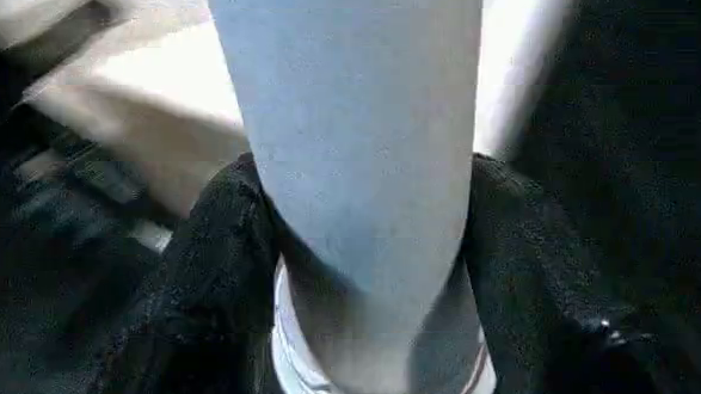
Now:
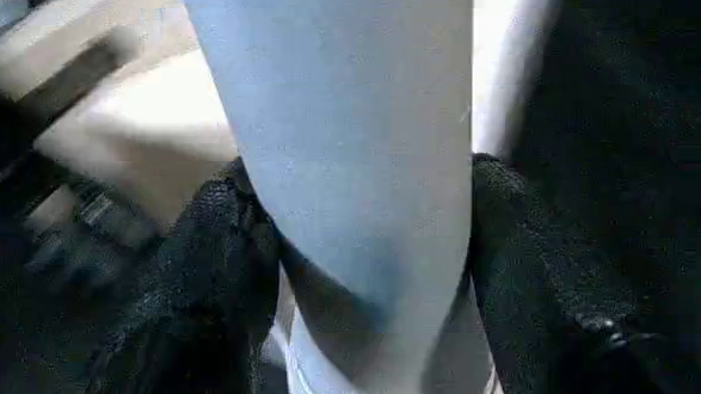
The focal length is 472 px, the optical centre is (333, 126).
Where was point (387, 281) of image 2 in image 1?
moved
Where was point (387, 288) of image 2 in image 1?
moved
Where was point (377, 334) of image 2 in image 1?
moved
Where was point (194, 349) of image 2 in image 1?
on the gripper
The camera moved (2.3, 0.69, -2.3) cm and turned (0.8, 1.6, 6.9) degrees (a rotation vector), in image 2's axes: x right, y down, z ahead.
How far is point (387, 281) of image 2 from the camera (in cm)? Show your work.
Match in image 1: it moved, so can't triangulate
Estimated depth: about 8.5 cm
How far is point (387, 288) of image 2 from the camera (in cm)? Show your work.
Match in image 1: it moved, so can't triangulate
Estimated depth: about 8.6 cm
